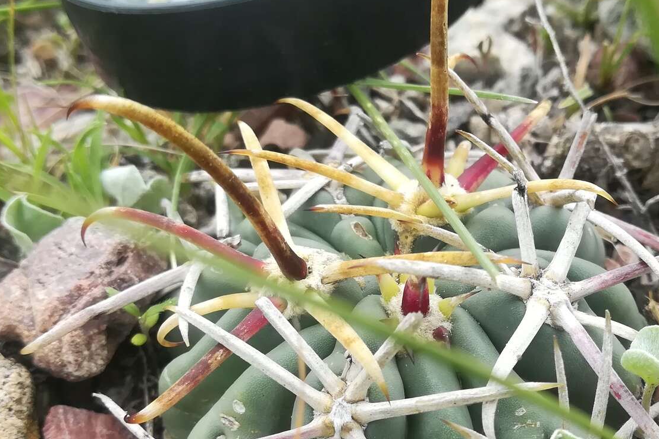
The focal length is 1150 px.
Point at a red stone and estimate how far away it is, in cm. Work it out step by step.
Pixel: (67, 294)
Endpoints: (21, 343), (128, 239)
Span in the image = √((128 - 21)² + (343 - 239)²) = 149 px
Actual span ≈ 2.1 cm
Distance = focal length · actual span / span in the image = 1150 · 2.1 / 149 = 16.2 cm
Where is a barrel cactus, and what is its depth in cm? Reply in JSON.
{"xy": [364, 375], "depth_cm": 12.2}
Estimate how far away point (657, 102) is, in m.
0.197
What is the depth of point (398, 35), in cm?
16.9
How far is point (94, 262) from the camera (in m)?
0.164
